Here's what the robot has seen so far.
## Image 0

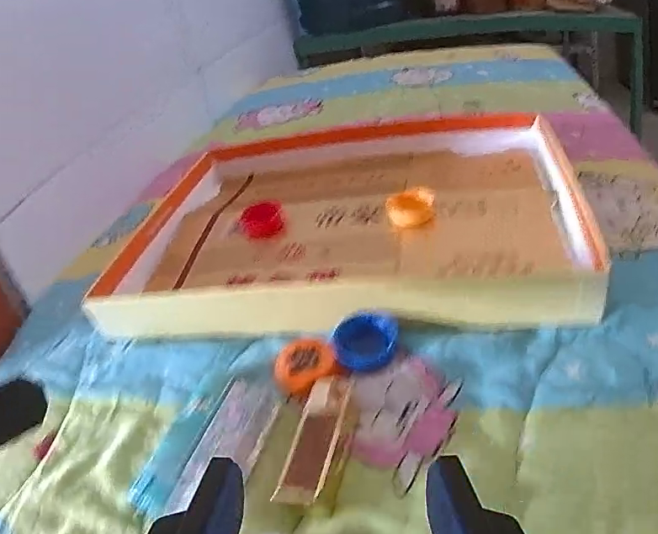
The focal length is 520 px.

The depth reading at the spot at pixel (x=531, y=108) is 508 mm.
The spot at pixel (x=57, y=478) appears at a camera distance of 225 mm.
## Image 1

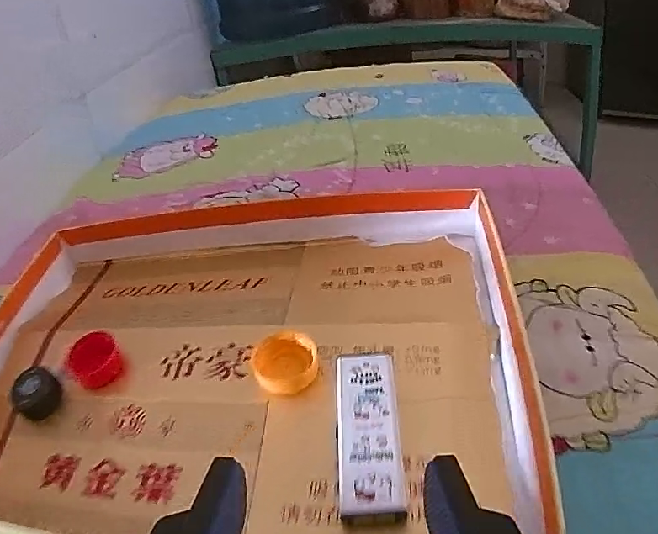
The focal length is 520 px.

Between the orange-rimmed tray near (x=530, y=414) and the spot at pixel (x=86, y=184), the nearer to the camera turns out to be the orange-rimmed tray near (x=530, y=414).
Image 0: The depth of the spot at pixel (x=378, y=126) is 434 mm.
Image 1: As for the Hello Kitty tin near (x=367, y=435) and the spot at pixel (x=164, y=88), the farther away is the spot at pixel (x=164, y=88).
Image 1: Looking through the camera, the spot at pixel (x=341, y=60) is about 1154 mm away.
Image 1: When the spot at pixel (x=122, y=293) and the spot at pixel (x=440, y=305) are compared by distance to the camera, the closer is the spot at pixel (x=440, y=305).
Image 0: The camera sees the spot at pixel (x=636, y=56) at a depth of 976 mm.
